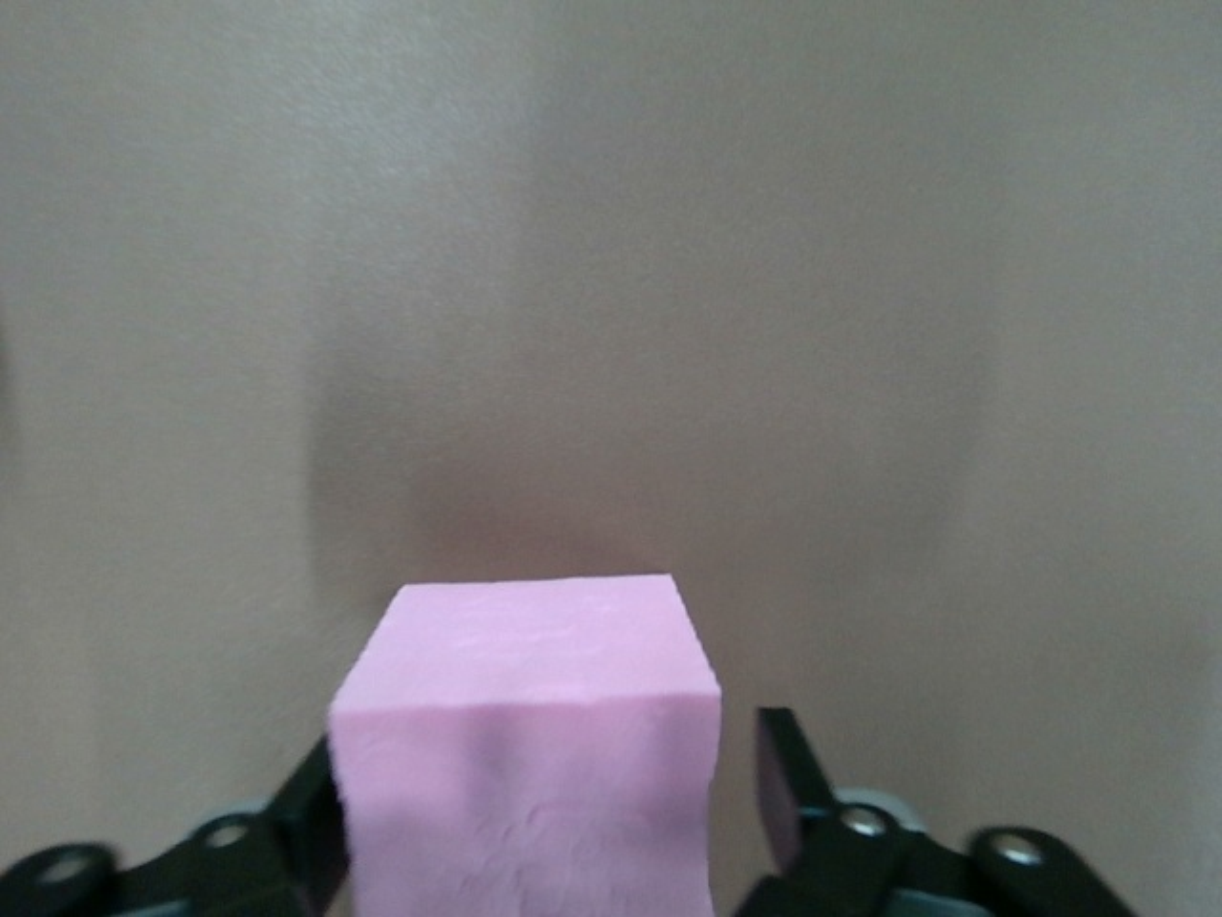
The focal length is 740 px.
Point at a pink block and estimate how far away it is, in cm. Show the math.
Position in the image: (524, 730)
Opposite edges: (331, 746), (716, 746)
Apparent size = 716 - 331 = 385 px
Actual size ≈ 5.9 cm
Depth = focal length · actual size / apparent size = 740 · 5.9 / 385 = 11.3 cm
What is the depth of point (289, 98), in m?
0.153
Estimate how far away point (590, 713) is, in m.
0.114
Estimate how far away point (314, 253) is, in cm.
15.8
